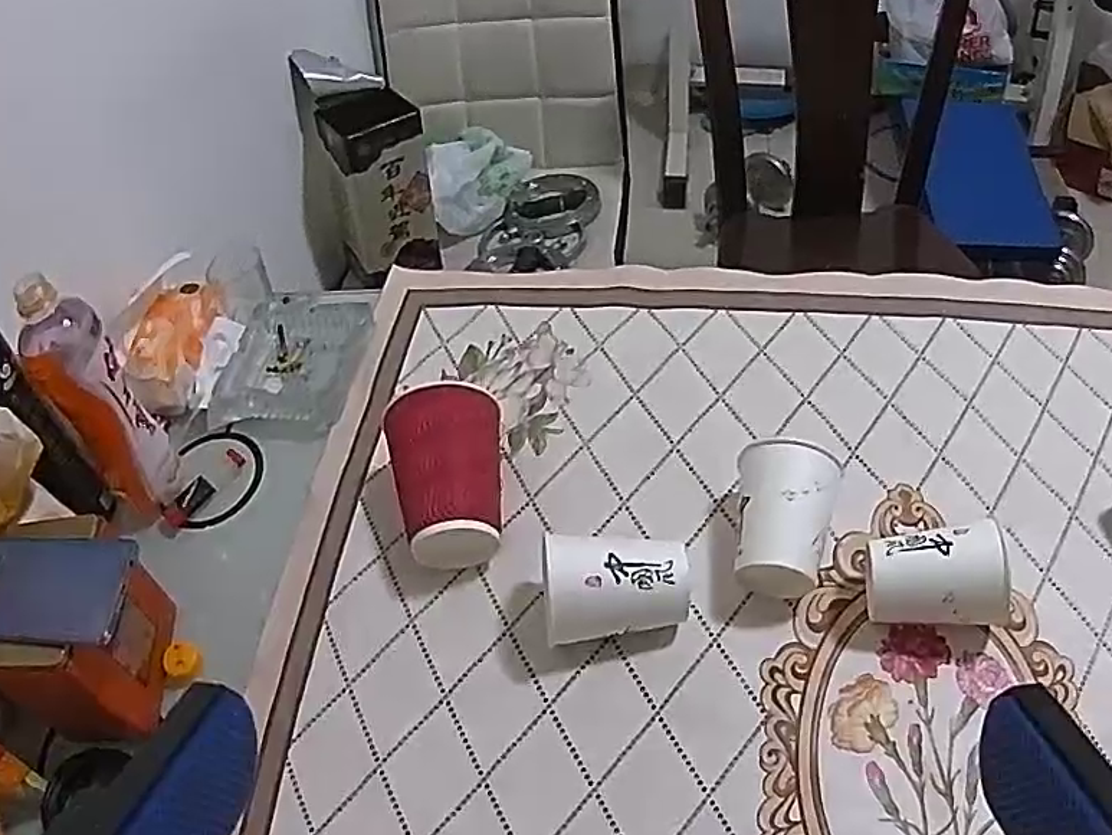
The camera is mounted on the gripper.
The red cup located at (442, 432) is approximately 7.4 centimetres in width.
From the red cup located at (442, 432) to the white printed cup located at (945, 575) it is 34.4 centimetres.
At its longest, the red cup located at (442, 432) measures roughly 12.9 centimetres.
The distance from the camera to the white printed cup located at (945, 575) is 51.7 centimetres.
